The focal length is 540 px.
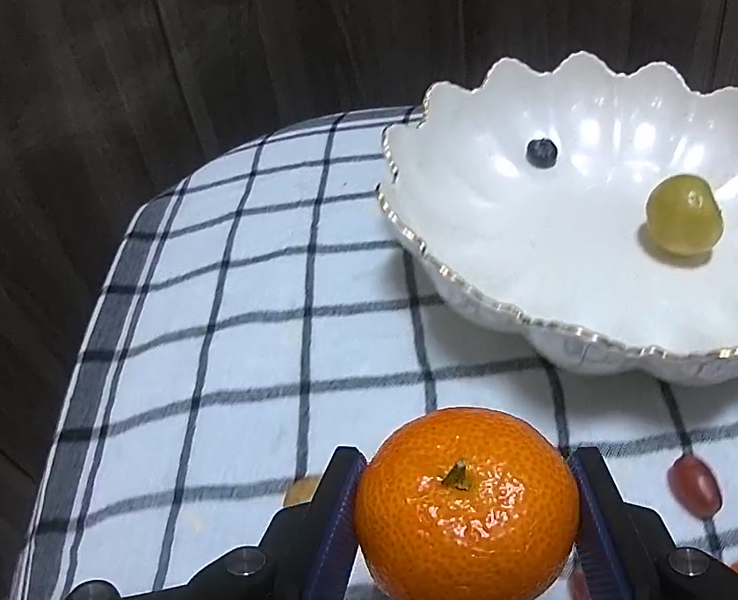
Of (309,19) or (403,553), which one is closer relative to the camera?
(403,553)

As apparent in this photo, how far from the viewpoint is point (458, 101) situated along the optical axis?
1.144 ft

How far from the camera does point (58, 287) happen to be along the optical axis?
1.681 ft

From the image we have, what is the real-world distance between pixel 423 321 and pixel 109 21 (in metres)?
0.416

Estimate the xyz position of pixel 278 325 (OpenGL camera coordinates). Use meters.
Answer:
(-0.052, -0.014, -0.307)

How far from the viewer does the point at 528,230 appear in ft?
1.062

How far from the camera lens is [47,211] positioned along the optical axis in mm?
469

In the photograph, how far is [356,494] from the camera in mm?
104

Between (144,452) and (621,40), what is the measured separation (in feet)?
2.166

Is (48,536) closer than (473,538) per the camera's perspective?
No

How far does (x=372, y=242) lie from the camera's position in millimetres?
347

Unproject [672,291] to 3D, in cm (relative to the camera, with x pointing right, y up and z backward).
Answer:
(16.9, 0.6, -26.9)

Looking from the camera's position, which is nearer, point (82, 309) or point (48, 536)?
point (48, 536)

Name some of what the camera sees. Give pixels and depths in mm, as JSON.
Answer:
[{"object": "green grape", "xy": [685, 213], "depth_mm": 259}, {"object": "orange mandarin", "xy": [466, 513], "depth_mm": 88}, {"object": "bowl", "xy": [524, 261], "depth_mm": 305}, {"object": "red grape", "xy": [692, 485], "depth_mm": 188}, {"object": "checked cloth", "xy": [262, 323], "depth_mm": 310}, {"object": "blueberry", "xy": [540, 152], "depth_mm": 359}]

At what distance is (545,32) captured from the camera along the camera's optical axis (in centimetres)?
64.3

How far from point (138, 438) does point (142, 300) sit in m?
0.108

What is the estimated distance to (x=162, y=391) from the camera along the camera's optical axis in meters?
0.286

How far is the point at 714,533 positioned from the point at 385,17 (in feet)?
2.215
